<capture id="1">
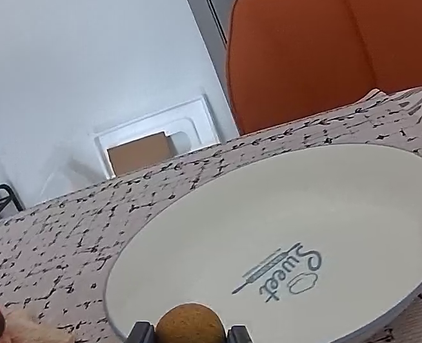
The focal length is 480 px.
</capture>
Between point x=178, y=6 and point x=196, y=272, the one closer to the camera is point x=196, y=272.
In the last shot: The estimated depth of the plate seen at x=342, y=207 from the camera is 312 mm.
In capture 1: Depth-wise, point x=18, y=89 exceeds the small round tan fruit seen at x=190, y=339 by 1720 mm.
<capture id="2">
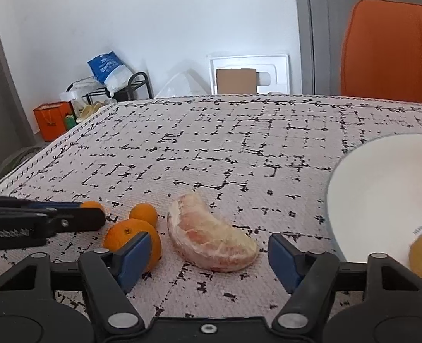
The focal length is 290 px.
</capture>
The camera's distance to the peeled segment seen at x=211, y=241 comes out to 188 mm.
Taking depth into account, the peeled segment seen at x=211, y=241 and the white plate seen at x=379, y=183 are 140 mm apart.
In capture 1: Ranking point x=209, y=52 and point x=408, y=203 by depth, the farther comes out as point x=209, y=52.
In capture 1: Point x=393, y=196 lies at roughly 282 mm from the camera.
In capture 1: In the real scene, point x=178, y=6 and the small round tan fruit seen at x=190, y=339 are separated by 1672 mm, point to point.
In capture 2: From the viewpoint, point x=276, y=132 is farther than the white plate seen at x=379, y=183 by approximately 125 mm.
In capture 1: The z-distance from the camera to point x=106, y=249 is 407 mm.
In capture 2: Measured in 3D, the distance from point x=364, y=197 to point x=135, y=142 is 285 mm.
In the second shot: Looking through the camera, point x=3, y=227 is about 124 mm away.
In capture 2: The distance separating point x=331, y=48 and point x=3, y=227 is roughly 1623 mm.
